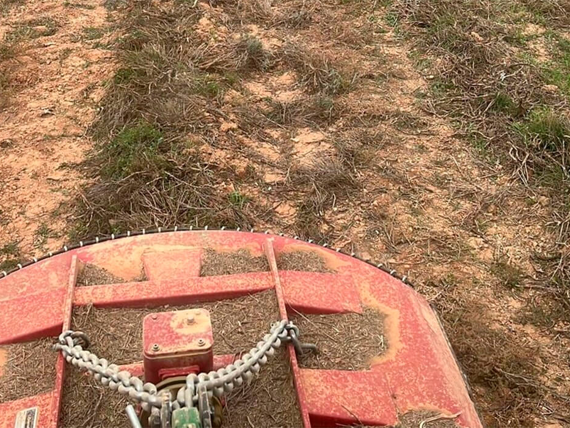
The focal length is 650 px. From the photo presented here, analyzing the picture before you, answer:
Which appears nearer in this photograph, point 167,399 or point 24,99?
point 167,399

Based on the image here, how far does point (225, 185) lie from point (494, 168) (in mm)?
1938

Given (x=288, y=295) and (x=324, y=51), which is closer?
(x=288, y=295)

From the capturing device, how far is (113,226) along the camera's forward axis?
390 cm

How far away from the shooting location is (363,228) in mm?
4117

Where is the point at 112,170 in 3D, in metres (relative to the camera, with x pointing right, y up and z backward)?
(-1.14, 0.28, -4.26)

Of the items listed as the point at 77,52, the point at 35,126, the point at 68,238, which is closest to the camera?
the point at 68,238

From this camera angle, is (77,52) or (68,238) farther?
(77,52)

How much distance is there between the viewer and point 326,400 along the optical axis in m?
1.83

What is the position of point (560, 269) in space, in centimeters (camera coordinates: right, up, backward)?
(163, -33, -384)

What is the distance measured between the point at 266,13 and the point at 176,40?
1.05 m

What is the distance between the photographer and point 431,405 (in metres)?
1.92

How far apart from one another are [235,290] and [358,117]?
10.5ft

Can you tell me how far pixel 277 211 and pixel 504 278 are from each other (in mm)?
1444

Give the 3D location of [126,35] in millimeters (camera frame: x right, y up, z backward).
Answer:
(-1414, 1597, -5779)

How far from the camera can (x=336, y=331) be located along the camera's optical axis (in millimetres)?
2073

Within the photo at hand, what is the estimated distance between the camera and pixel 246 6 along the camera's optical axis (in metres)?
6.34

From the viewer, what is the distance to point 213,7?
6382mm

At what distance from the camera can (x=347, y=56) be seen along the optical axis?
18.8 ft

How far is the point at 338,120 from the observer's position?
5007 mm

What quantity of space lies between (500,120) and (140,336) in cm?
383

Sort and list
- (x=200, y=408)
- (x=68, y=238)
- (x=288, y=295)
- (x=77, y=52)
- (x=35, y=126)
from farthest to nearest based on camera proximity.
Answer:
(x=77, y=52), (x=35, y=126), (x=68, y=238), (x=288, y=295), (x=200, y=408)

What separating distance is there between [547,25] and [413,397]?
5.37 metres
